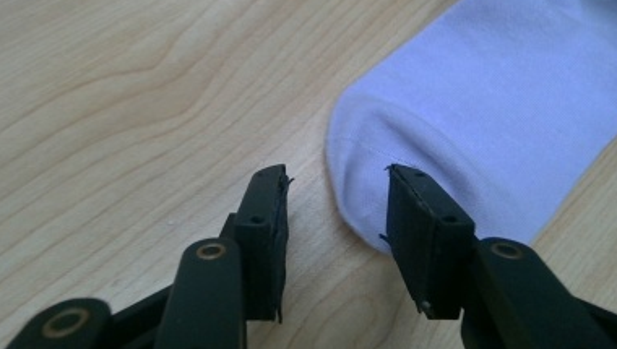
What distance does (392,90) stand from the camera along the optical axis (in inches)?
5.43

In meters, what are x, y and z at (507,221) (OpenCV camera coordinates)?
(0.068, 0.016, 0.121)

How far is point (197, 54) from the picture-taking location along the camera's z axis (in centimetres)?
14.1

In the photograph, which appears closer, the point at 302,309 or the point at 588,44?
the point at 302,309

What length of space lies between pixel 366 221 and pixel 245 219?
2.18 inches

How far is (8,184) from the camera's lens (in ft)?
0.39

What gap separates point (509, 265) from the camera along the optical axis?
0.07 meters

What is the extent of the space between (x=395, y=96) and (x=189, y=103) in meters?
0.08

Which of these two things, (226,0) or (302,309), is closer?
(302,309)

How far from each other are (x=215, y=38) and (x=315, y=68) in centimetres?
4.4

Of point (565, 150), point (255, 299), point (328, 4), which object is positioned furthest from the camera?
point (328, 4)

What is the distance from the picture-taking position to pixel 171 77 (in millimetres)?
137

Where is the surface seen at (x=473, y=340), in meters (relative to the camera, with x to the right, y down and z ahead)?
(0.032, 0.032, 0.068)

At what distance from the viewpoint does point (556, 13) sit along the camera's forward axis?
15.5 cm

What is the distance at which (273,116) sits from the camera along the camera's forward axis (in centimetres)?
13.3

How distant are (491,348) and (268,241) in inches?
1.80

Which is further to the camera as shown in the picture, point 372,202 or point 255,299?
point 372,202

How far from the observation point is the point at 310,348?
0.11 meters

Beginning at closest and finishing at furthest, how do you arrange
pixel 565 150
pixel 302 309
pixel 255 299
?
1. pixel 255 299
2. pixel 302 309
3. pixel 565 150

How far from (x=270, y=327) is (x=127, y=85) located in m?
0.10

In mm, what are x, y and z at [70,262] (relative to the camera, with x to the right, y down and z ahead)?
(-76, 28, 110)

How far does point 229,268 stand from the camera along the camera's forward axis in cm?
6.5
